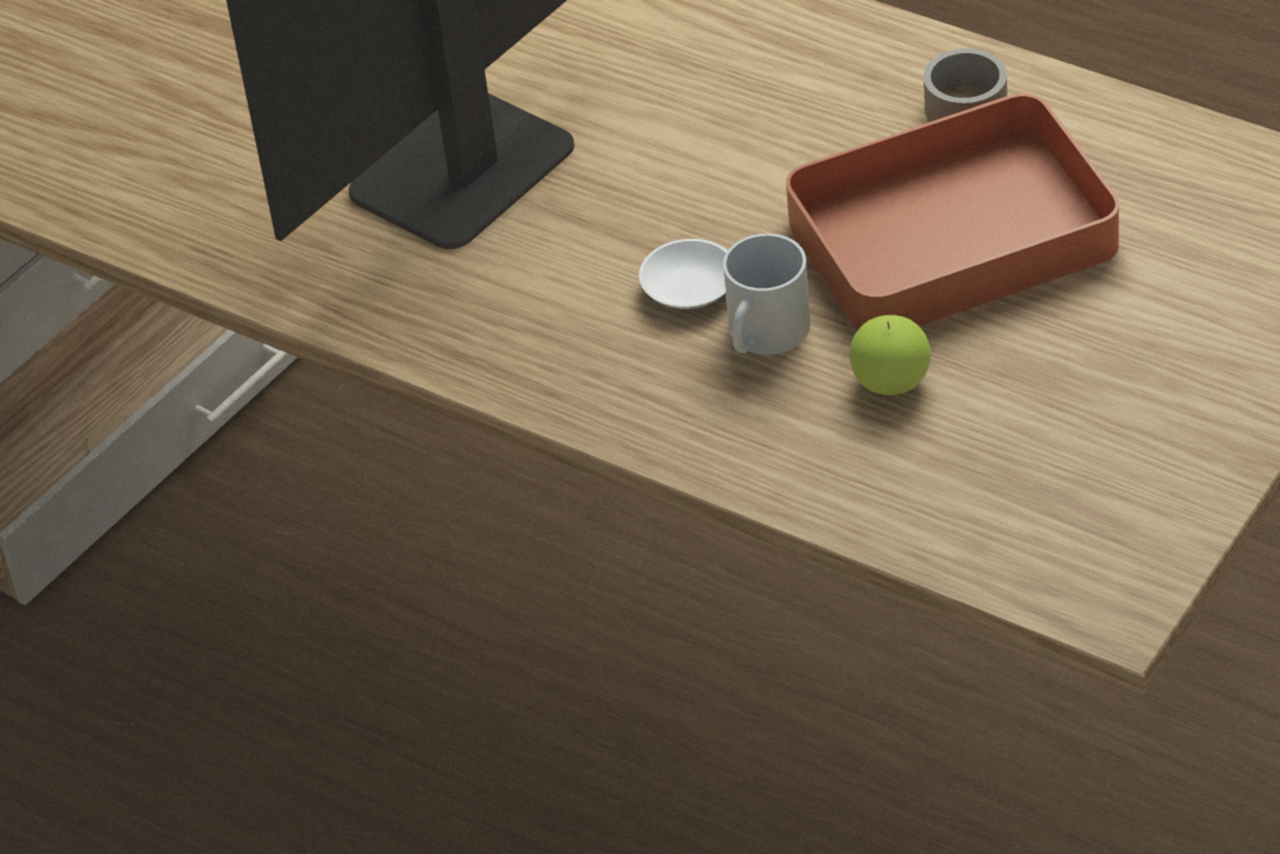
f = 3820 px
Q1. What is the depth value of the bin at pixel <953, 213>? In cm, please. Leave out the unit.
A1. 411

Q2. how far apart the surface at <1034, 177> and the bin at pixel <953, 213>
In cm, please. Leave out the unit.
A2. 10

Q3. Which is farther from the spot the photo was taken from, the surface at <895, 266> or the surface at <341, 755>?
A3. surface at <341, 755>

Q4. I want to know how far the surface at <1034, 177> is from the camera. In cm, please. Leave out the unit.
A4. 414

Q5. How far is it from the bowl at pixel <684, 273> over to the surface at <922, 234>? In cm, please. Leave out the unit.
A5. 26

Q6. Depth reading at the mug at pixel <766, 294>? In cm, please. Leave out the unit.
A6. 393

